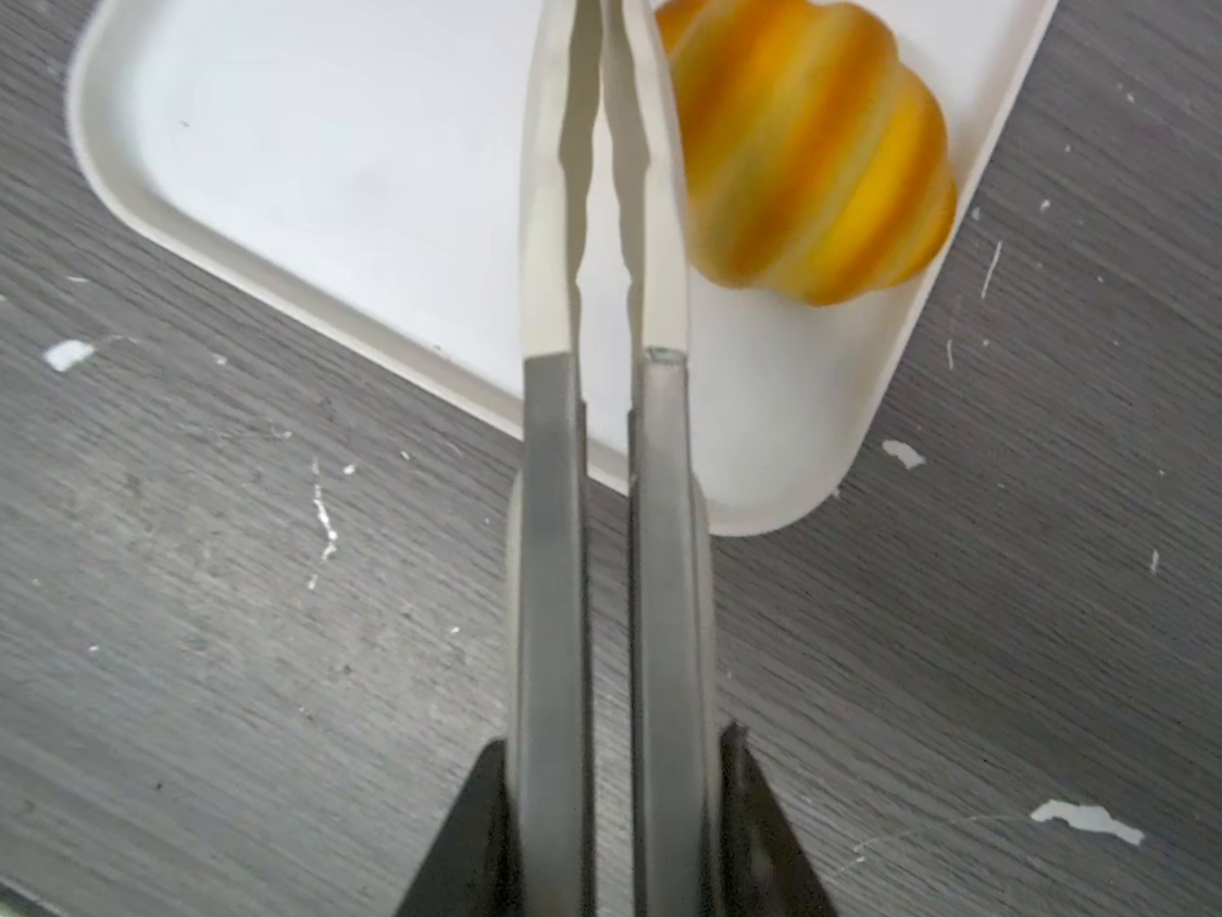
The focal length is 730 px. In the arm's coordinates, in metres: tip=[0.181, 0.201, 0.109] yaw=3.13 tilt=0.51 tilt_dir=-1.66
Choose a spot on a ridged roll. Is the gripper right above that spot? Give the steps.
Ridged roll: at (806, 151)
Where the gripper would land: (592, 575)
Offset right in the picture ≈ 0.045 m
Offset up in the picture ≈ 0.096 m
Picture right, in the arm's axes = (cos(yaw), sin(yaw)) = (cos(3.13), sin(3.13)) = (-1.000, 0.012)
Picture up, in the arm's axes = (-sin(yaw), cos(yaw)) = (-0.012, -1.000)
Move = offset right × picture right + offset up × picture up = 0.045 × (-1.000, 0.012) + 0.096 × (-0.012, -1.000) = (-0.046, -0.095) m
New position = tip + move = (0.181, 0.201) + (-0.046, -0.095) = (0.135, 0.106) m
Distance to move = √((-0.046)² + (-0.095)²) = 0.106 m
Lined up (within 0.02 m)? 0.106 ≥ 0.02, so no
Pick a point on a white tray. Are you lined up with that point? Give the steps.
White tray: at (354, 38)
Where the gripper would land: (592, 575)
Offset right in the picture ≈ -0.065 m
Offset up in the picture ≈ 0.137 m
Picture right, in the arm's axes = (cos(yaw), sin(yaw)) = (cos(3.13), sin(3.13)) = (-1.000, 0.012)
Picture up, in the arm's axes = (-sin(yaw), cos(yaw)) = (-0.012, -1.000)
Move = offset right × picture right + offset up × picture up = -0.065 × (-1.000, 0.012) + 0.137 × (-0.012, -1.000) = (0.063, -0.138) m
New position = tip + move = (0.181, 0.201) + (0.063, -0.138) = (0.244, 0.063) m
Distance to move = √(0.063² + (-0.138)²) = 0.152 m
Lined up (within 0.02 m)? 0.152 ≥ 0.02, so no
